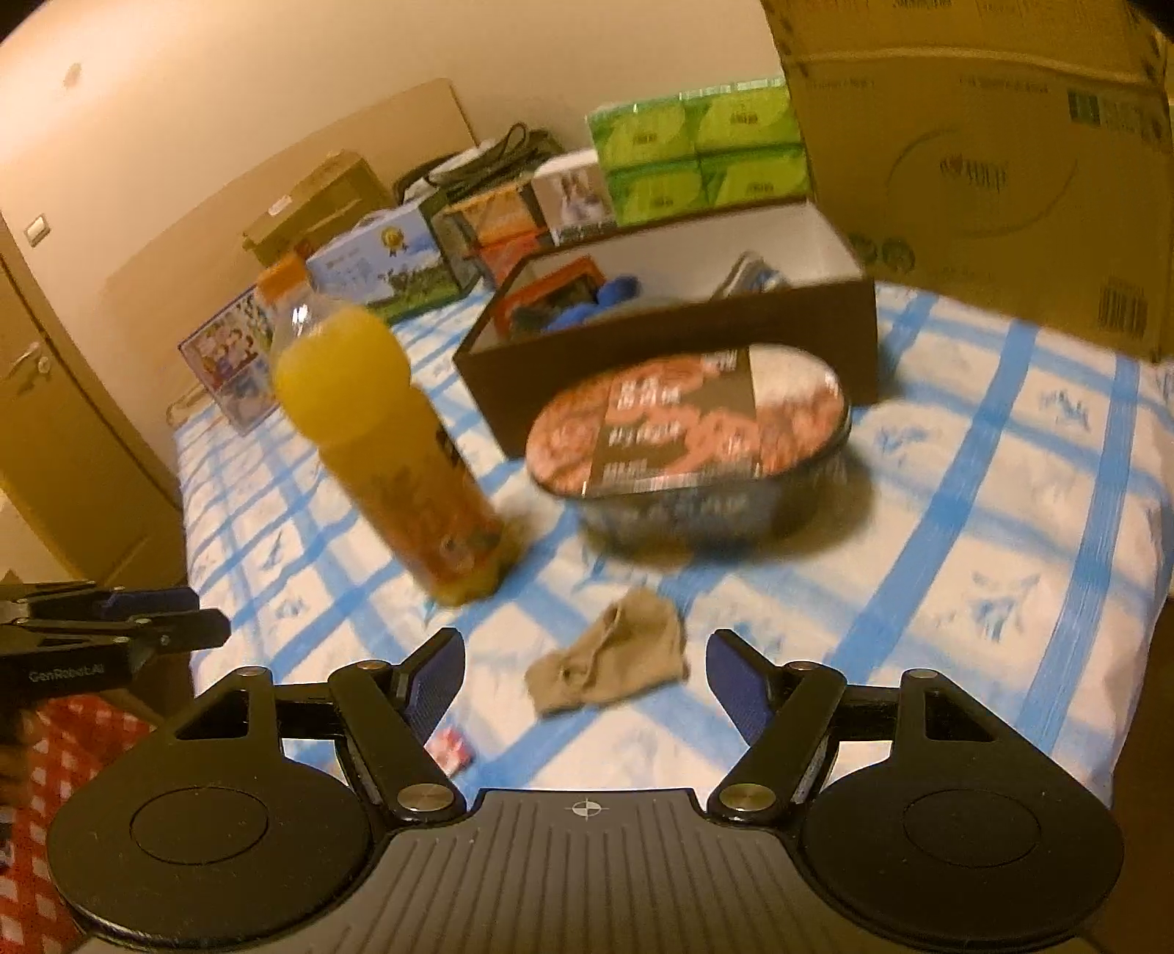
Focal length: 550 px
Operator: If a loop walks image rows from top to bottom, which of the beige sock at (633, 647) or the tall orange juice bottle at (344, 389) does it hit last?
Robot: The beige sock
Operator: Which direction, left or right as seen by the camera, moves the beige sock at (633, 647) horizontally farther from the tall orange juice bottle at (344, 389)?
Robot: Right
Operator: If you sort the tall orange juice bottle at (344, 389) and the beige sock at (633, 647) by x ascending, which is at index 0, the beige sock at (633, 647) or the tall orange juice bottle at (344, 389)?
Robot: The tall orange juice bottle
